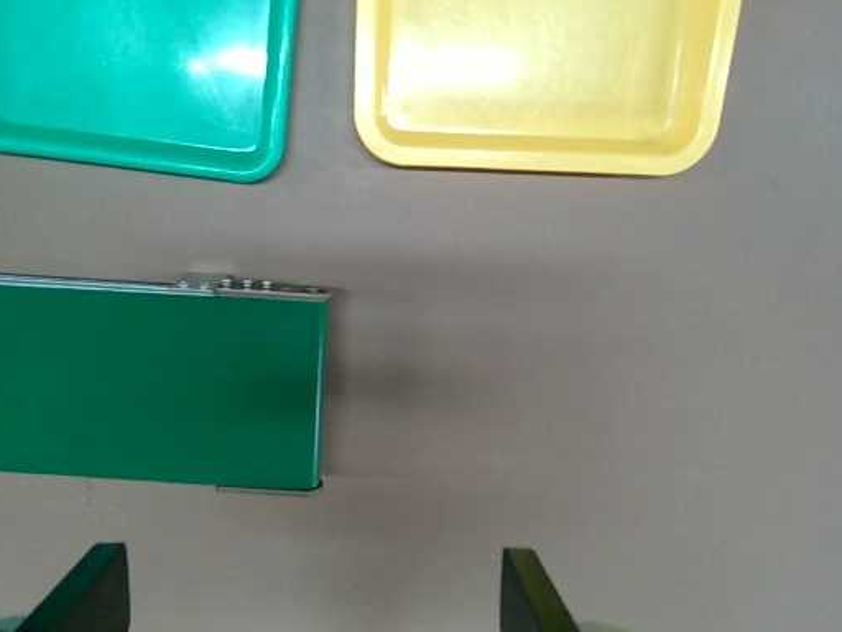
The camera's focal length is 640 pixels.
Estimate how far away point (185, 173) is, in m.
0.473
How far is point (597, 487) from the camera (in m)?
0.565
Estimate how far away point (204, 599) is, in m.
0.599
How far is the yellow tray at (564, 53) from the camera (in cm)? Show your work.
Actual span ≈ 26.2 cm
Opposite edges: (357, 54), (730, 54)
Span in the image = 730 - 357 = 373 px
Depth = focal length · actual span / span in the image = 640 · 26.2 / 373 = 45.0 cm
